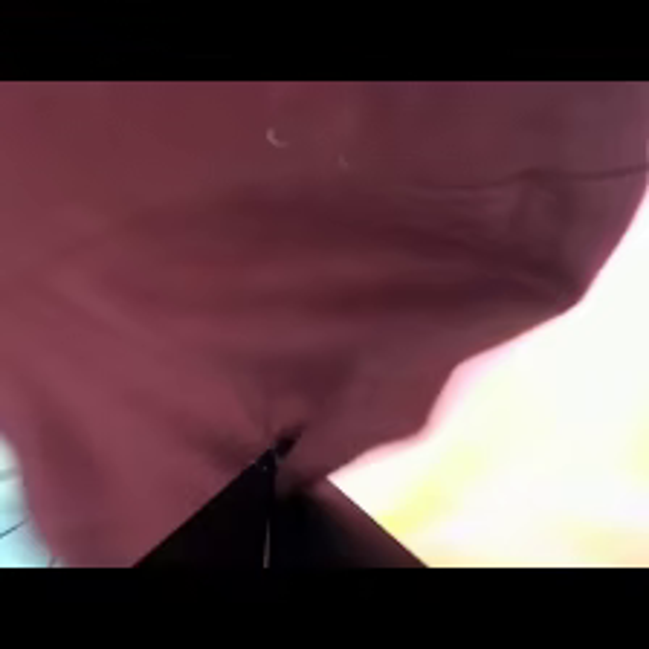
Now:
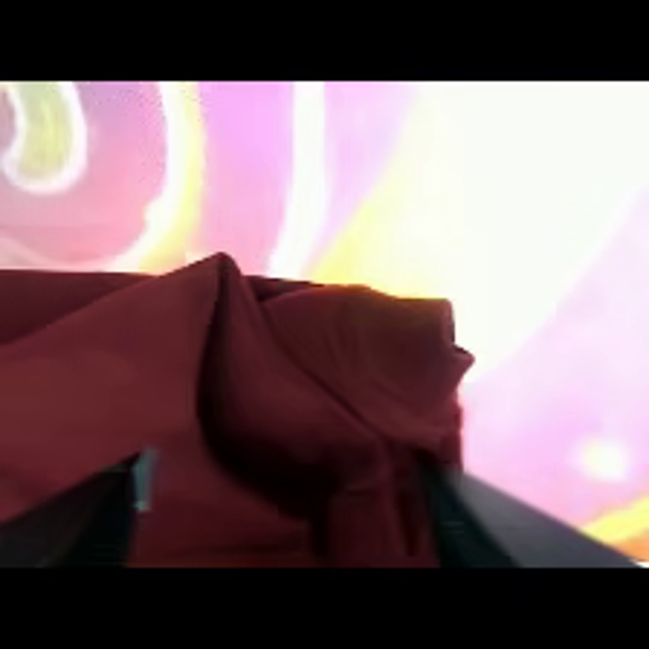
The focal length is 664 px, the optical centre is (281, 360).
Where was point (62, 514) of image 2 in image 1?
on the gripper
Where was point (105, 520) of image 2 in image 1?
on the gripper
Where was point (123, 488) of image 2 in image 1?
on the gripper
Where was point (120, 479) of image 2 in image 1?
on the gripper
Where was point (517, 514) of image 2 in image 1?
on the gripper
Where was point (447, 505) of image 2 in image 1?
on the gripper
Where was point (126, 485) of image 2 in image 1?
on the gripper
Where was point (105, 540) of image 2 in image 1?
on the gripper
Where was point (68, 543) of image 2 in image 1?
on the gripper
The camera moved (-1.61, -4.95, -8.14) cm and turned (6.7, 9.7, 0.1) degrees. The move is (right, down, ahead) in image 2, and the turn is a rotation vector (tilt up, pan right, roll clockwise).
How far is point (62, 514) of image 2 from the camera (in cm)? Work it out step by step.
Same point in image 1: it moves with the camera, so can't triangulate
Estimated depth ≈ 15.0 cm
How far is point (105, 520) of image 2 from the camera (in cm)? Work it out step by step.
Same point in image 1: it moves with the camera, so can't triangulate
Estimated depth ≈ 16.2 cm
